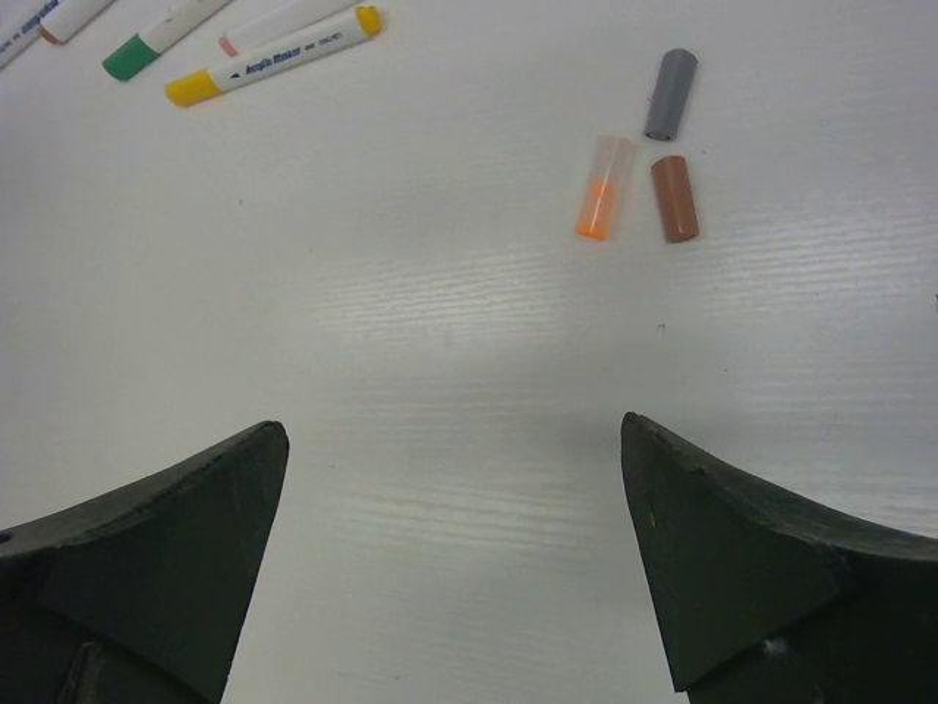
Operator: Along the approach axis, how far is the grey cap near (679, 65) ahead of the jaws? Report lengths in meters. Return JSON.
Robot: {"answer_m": 0.136}
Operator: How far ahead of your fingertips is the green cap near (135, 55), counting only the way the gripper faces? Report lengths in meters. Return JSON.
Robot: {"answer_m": 0.236}
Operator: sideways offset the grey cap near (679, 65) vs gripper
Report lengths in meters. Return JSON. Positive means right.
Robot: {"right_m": 0.082}
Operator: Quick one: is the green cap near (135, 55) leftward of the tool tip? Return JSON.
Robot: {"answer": true}
